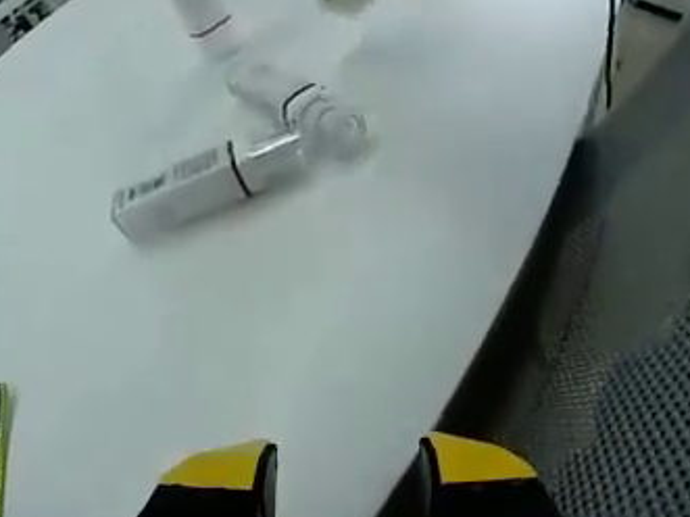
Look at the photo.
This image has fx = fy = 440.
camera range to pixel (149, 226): 9 inches
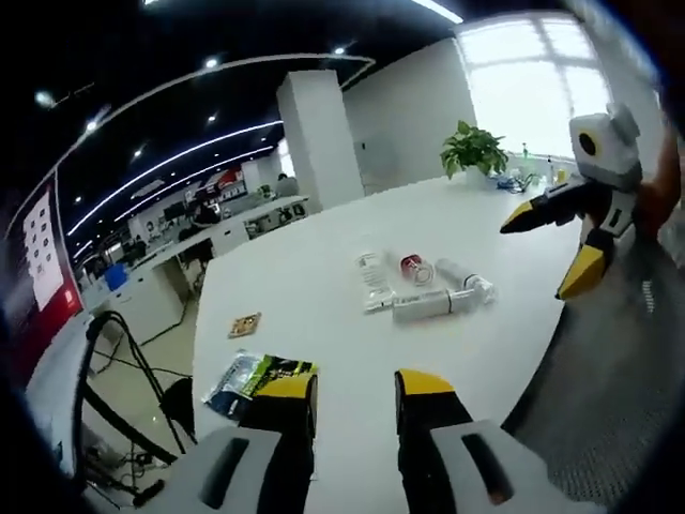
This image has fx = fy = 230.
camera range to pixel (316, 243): 29 inches
